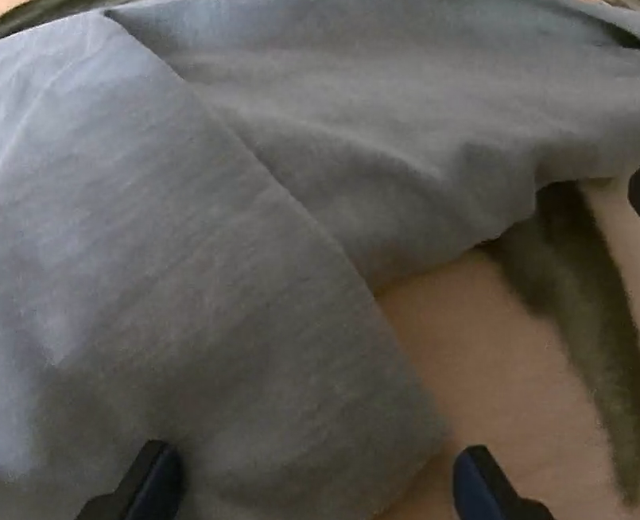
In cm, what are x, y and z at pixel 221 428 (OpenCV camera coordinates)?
(-2.3, 3.9, 10.6)

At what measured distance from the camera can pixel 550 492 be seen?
0.12m

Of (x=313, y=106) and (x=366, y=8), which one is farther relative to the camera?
(x=366, y=8)

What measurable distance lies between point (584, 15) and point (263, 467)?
0.29 m

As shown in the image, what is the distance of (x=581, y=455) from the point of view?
0.12 metres

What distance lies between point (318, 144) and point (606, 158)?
114mm

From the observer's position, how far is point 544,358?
0.14m

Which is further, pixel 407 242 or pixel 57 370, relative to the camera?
pixel 407 242

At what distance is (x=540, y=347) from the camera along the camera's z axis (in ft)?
0.46

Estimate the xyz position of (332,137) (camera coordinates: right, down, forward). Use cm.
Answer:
(0.4, -3.5, 13.7)

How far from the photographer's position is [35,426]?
0.10m

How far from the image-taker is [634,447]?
12.8cm

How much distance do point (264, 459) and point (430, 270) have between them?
77 millimetres

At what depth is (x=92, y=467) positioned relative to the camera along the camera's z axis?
0.10 meters

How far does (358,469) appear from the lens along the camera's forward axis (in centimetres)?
10.7

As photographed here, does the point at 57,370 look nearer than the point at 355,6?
Yes

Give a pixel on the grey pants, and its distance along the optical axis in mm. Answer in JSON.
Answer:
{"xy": [208, 195], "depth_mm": 128}

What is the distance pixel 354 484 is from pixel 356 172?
8.2 centimetres
